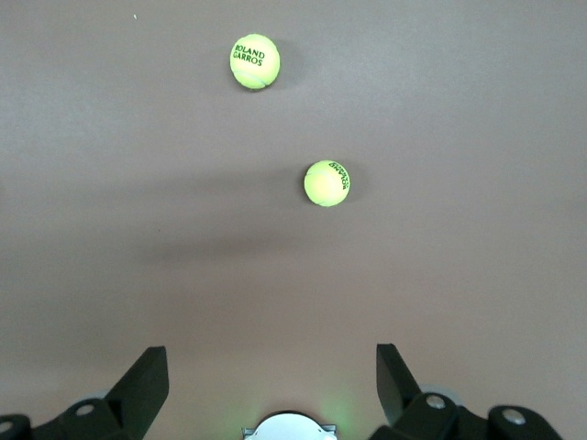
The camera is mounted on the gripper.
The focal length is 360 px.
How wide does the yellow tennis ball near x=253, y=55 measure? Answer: 6.4 cm, roughly.
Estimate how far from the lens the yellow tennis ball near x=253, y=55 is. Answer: It's about 45.5 cm away.
